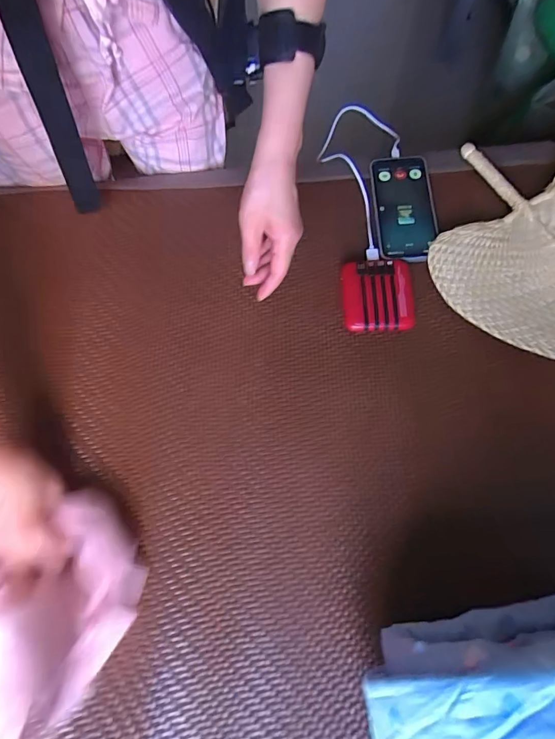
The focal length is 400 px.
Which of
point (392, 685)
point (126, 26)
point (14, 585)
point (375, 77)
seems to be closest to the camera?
point (392, 685)

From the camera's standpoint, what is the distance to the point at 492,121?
42.65 inches

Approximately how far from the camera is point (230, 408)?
48.0cm

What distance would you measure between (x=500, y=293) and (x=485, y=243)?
7.1 cm

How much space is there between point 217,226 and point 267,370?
8.49 inches

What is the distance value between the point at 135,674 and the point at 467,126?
1.445 metres

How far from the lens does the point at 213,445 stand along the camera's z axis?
0.464 m

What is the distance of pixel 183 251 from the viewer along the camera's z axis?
0.544 m

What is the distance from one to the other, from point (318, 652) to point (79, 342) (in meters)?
0.441

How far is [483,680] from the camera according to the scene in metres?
0.287

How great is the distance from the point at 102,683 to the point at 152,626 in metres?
0.070

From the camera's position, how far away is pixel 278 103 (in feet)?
1.176

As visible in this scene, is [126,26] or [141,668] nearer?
[141,668]

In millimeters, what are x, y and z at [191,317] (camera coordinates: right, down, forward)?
(-111, -67, 517)

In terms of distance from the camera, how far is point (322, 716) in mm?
390

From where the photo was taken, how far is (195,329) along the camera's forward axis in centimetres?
51.2

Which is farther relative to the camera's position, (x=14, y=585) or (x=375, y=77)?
(x=375, y=77)

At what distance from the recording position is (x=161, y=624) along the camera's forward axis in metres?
0.405

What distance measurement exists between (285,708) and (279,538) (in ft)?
0.504

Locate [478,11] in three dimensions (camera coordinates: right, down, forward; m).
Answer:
(0.586, -1.048, 1.185)

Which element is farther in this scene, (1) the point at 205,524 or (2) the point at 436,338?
(2) the point at 436,338

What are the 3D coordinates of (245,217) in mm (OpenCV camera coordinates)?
(-32, -150, 398)

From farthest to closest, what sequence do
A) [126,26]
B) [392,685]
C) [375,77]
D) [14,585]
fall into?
[375,77]
[126,26]
[14,585]
[392,685]
